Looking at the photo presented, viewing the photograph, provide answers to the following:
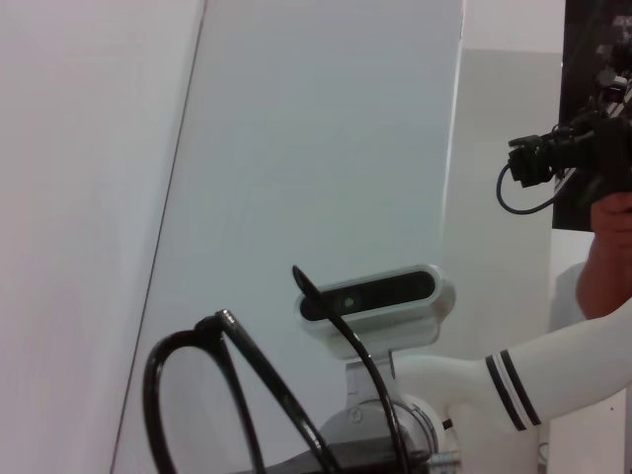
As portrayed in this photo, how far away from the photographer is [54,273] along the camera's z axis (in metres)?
0.644

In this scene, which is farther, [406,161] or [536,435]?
[536,435]

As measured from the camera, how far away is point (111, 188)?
2.403 feet

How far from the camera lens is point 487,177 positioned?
1959 millimetres

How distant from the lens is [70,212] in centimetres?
66.1

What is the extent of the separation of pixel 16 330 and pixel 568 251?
211.3 centimetres

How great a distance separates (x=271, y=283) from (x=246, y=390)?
145 millimetres

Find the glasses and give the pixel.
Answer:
(155, 378)

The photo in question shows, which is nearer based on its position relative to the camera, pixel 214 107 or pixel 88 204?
pixel 88 204

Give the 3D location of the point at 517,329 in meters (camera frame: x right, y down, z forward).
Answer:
(0.642, 0.276, 1.867)

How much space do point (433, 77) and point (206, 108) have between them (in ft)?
1.075

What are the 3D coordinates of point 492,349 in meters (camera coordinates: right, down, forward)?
(0.559, 0.335, 1.855)

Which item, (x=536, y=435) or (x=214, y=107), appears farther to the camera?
(x=536, y=435)

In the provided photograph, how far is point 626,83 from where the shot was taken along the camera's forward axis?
3.290 ft

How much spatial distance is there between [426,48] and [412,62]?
0.028 metres

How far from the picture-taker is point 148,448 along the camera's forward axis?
2.638 feet

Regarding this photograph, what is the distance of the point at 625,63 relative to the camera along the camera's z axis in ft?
3.719

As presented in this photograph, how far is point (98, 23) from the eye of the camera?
0.675 meters
